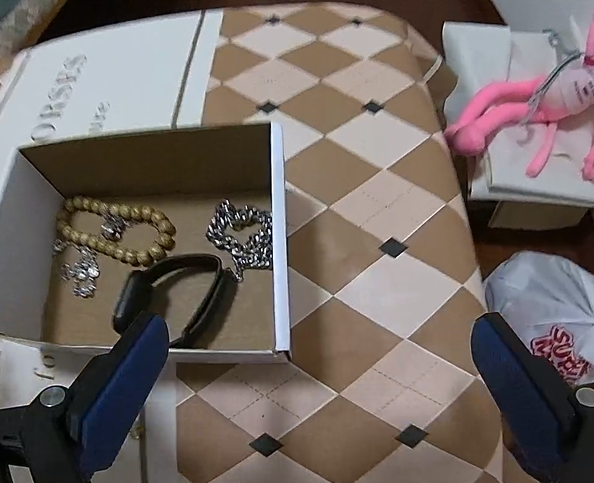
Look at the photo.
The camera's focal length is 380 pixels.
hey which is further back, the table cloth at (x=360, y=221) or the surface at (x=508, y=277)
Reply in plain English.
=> The surface at (x=508, y=277) is deeper.
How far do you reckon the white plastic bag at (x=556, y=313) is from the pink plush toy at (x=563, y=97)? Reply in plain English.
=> Best guess: 39.0 cm.
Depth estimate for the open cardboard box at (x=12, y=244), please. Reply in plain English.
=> The open cardboard box at (x=12, y=244) sits about 19.3 cm away.
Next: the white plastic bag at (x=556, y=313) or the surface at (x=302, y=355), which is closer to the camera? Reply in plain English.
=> The surface at (x=302, y=355) is the nearer one.
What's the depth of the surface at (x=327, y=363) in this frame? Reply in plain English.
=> About 21.7 cm.
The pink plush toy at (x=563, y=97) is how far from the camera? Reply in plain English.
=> I'd say 54.0 cm.
